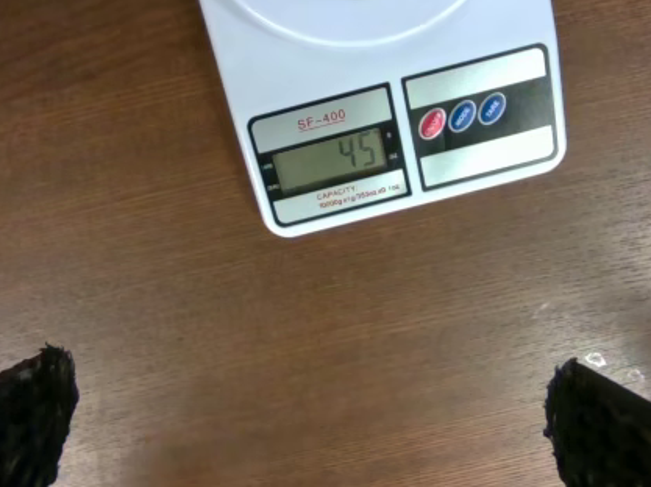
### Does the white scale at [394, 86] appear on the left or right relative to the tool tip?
It's right for the white scale at [394, 86].

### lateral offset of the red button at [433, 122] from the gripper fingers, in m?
Just about 0.053 m right.

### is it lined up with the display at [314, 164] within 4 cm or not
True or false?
True

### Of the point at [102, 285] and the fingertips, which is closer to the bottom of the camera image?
The fingertips are closer to the bottom edge than the point at [102, 285].

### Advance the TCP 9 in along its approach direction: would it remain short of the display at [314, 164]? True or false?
False

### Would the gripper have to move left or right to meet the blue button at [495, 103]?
Right for the blue button at [495, 103].

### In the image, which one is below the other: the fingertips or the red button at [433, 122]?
The fingertips appear below the red button at [433, 122] in the image.

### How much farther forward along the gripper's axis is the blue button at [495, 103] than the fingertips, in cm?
16.4 cm or so.

